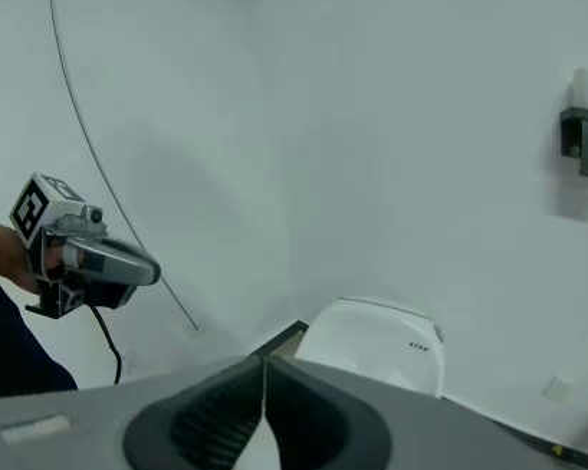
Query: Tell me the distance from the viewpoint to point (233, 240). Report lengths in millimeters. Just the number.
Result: 976
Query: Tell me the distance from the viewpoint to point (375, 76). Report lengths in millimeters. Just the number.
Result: 621
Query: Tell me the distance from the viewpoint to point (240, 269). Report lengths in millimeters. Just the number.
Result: 1027
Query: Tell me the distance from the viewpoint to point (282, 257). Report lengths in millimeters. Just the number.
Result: 1223
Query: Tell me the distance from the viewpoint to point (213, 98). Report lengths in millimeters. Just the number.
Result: 808
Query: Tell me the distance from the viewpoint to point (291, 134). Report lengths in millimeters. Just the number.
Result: 955
